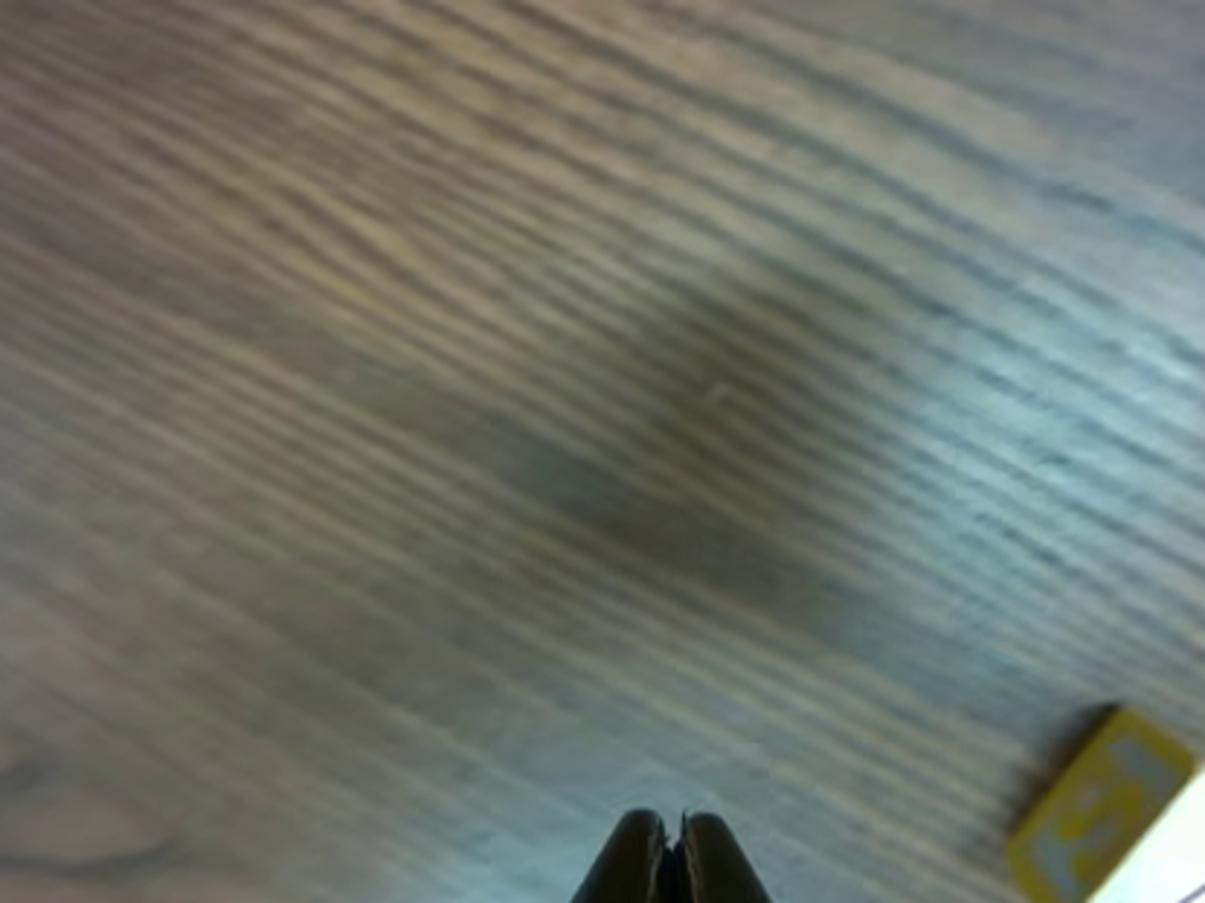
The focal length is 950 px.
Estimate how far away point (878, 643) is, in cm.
14.4
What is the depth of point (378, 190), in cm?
15.1
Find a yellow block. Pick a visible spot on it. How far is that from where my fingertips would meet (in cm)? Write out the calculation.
Where the fingertips would meet: pixel (666, 864), depth: about 9.5 cm
Yellow block: pixel (1130, 770), depth: about 12.5 cm
Forward = object depth - fingertip depth = 12.5 - 9.5 = 3.0 cm
Right of the fingertips: about 6.2 cm
Down from the fingertips: about -0.1 cm
Distance = sqrt(forward^2 + right^2 + down^2) = sqrt(3.0^2 + 6.2^2 + (-0.1)^2) = 6.9 cm
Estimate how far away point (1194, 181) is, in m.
0.135
